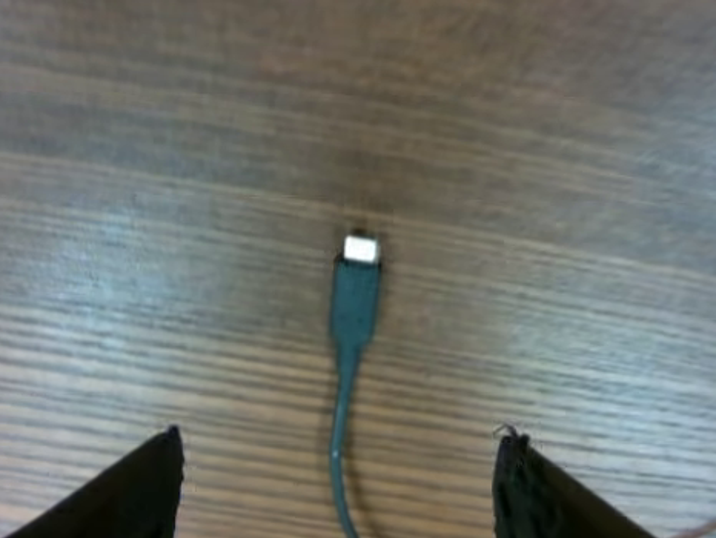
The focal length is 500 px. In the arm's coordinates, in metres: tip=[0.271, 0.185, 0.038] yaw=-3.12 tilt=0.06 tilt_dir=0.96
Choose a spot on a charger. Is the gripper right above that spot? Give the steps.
Charger: at (355, 295)
Spot straight below the gripper: (346, 323)
Offset right in the picture ≈ 0.002 m
Offset up in the picture ≈ 0.009 m
Picture right, in the arm's axes = (cos(yaw), sin(yaw)) = (cos(-3.12), sin(-3.12)) = (-1.000, -0.022)
Picture up, in the arm's axes = (-sin(yaw), cos(yaw)) = (0.022, -1.000)
Move = offset right × picture right + offset up × picture up = 0.002 × (-1.000, -0.022) + 0.009 × (0.022, -1.000) = (-0.002, -0.009) m
Target = tip + move = (0.271, 0.185) + (-0.002, -0.009) = (0.269, 0.176) m
Distance to move = √((-0.002)² + (-0.009)²) = 0.009 m
Lined up (within 0.02 m)? 0.009 < 0.02, so yes
